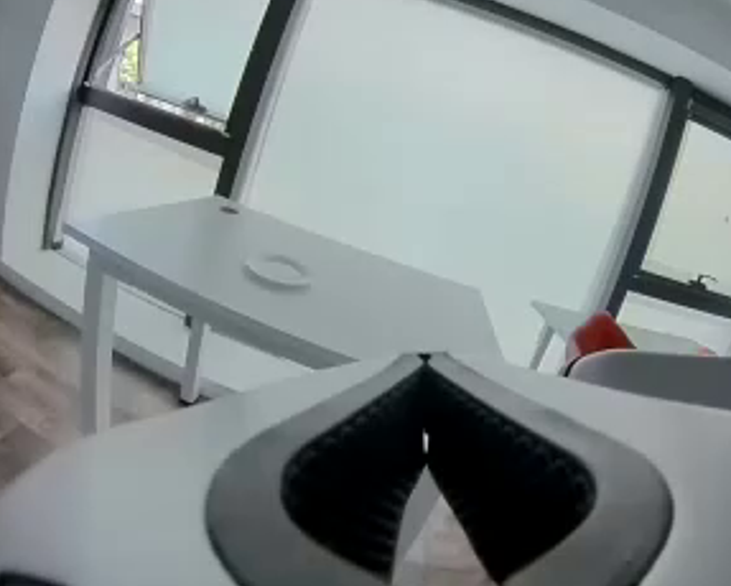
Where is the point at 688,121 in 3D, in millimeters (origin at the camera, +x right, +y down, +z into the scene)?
(1328, -616, 1132)

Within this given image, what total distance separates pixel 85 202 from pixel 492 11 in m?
2.033

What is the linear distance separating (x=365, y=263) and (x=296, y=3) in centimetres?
103.7

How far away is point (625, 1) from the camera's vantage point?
2.602 feet

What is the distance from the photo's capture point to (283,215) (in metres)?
1.530

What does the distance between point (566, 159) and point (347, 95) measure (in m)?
0.902

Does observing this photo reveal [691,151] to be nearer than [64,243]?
Yes

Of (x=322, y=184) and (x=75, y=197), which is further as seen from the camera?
(x=75, y=197)

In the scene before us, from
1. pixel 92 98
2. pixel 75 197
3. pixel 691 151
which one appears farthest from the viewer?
pixel 75 197

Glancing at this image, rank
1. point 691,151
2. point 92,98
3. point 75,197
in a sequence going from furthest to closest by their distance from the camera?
point 75,197
point 92,98
point 691,151

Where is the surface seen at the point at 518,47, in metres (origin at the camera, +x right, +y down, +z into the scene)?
(0.576, -0.907, 1.166)

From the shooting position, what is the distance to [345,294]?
838 millimetres

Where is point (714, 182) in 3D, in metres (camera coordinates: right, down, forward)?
(1.498, -0.371, 1.219)

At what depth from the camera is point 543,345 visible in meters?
1.148

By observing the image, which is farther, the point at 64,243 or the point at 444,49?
the point at 64,243

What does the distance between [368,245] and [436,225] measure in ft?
0.925

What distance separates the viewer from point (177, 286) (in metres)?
0.643

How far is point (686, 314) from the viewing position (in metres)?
1.449

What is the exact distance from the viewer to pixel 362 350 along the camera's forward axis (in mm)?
652

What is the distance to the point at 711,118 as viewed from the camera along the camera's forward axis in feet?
3.576

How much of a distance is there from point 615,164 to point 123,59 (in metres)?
2.344

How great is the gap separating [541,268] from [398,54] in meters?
1.028

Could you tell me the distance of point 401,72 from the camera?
1268 millimetres
